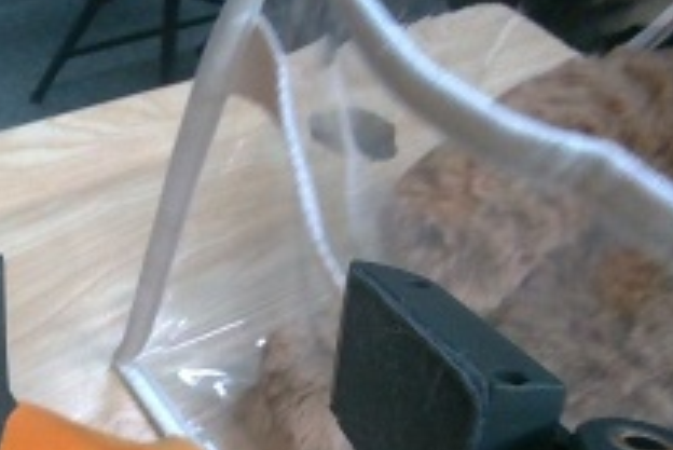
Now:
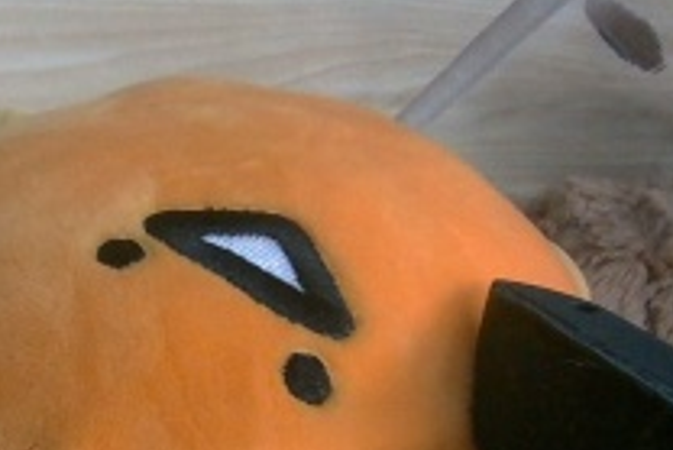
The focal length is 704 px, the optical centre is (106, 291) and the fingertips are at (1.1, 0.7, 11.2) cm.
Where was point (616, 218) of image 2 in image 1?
[303, 360]
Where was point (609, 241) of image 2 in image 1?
[300, 381]
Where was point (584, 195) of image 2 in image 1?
[282, 345]
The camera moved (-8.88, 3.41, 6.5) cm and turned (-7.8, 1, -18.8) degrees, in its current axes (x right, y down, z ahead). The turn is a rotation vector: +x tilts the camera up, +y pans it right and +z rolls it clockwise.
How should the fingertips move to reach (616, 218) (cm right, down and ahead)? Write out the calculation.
Match in image 1: (303, 360)
Lens distortion: small
With the camera's turn undone = (303, 360) rotated by (7.8, -1, 18.8) degrees = (271, 322)
Parallax in x = 271 - 616 = -345 px
Pixels from centre = 271 - 106 = 165 px
Depth = (focal length · move right - pixels from centre · move ahead) / parallax = (704 · (-8.88) - 165 · 6.5) / (-345) = (-6251.52 - 1072.5) / (-345) = -7324.02 / (-345) = 21.2 cm
Right of the camera = (x - centre x) · depth / focal length = (616 - 106) · 21.2 / 704 = 15.4 cm
Down from the camera = (y - centre y) · depth / focal length = (218 - 291) · 21.2 / 704 = -2.2 cm
From the fingertips = (right, down, depth) - fingertips = (15.4, -2.2, 21.2) - (1.1, 0.7, 11.2) = (14.3, -2.9, 10.0) cm
Between the fingers? no
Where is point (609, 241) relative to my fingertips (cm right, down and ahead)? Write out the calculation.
Match in image 1: (300, 381)
Lens distortion: small
With the camera's turn undone = (300, 381) rotated by (7.8, -1, 18.8) degrees = (261, 341)
Parallax in x = 261 - 609 = -348 px
Pixels from centre = 261 - 106 = 155 px
Depth = (focal length · move right - pixels from centre · move ahead) / parallax = (704 · (-8.88) - 155 · 6.5) / (-348) = (-6251.52 - 1007.5) / (-348) = -7259.02 / (-348) = 20.9 cm
Right of the camera ≈ 15.1 cm
Down from the camera ≈ -1.5 cm
From the fingertips = (right, down, depth) - fingertips = (15.1, -1.5, 20.9) - (1.1, 0.7, 11.2) = (14.0, -2.2, 9.7) cm
Between the fingers? no
